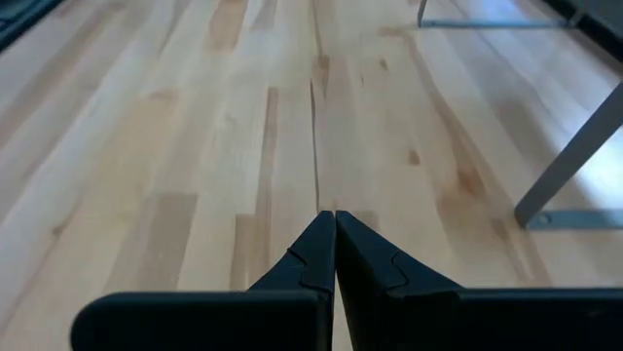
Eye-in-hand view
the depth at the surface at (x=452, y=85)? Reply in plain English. The camera sees the surface at (x=452, y=85) at a depth of 33.3 centimetres.
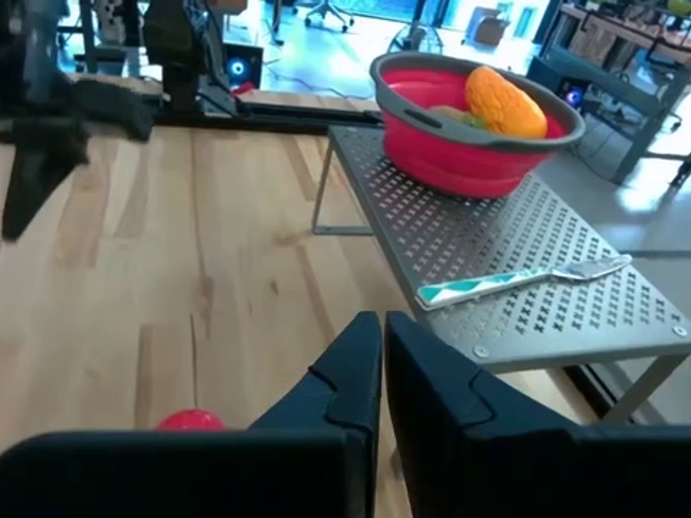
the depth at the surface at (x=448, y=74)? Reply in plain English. The camera sees the surface at (x=448, y=74) at a depth of 50.3 centimetres.
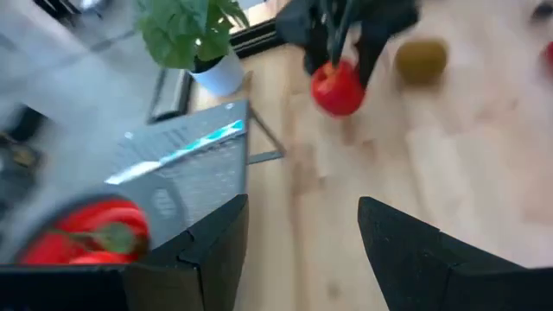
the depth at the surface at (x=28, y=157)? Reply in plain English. The camera sees the surface at (x=28, y=157) at a depth of 249.7 centimetres.
